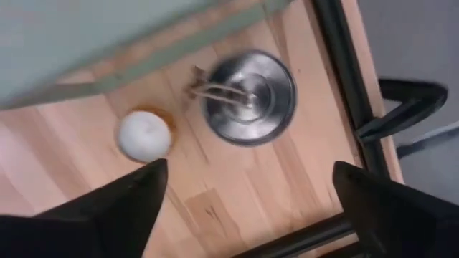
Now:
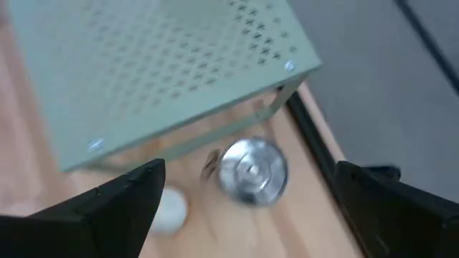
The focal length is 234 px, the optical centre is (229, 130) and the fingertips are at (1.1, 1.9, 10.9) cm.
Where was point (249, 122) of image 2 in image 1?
[253, 18]
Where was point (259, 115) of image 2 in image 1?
[267, 6]
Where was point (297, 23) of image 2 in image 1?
out of view
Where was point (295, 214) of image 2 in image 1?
[298, 138]
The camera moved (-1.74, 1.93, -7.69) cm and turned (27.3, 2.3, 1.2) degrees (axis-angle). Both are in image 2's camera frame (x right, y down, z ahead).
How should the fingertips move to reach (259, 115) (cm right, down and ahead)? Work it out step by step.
Match in image 1: (267, 6)
Lens distortion: small, but there's too little parallax to triangulate reliably
Depth ≈ 35.0 cm
Right of the camera = (x - centre x) * depth / focal length = (259 - 229) * 35.0 / 234 = 4.5 cm
Down from the camera = (y - centre y) * depth / focal length = (115 - 130) * 35.0 / 234 = -2.2 cm
From the fingertips = (right, down, depth) - fingertips = (4.5, -2.2, 35.0) - (1.1, 1.9, 10.9) = (3.4, -4.1, 24.1) cm
If I closed now, would that point be between the fingertips? no
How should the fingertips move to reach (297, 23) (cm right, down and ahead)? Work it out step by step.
Match in image 1: out of view, so can't triangulate
Depth ≈ 21.3 cm
Right of the camera = (x - centre x) * depth / focal length = (297 - 229) * 21.3 / 234 = 6.2 cm
Down from the camera = (y - centre y) * depth / focal length = (23 - 130) * 21.3 / 234 = -9.7 cm
From the fingertips = (right, down, depth) - fingertips = (6.2, -9.7, 21.3) - (1.1, 1.9, 10.9) = (5.1, -11.6, 10.4) cm
If I closed now, would that point be between the fingertips? no
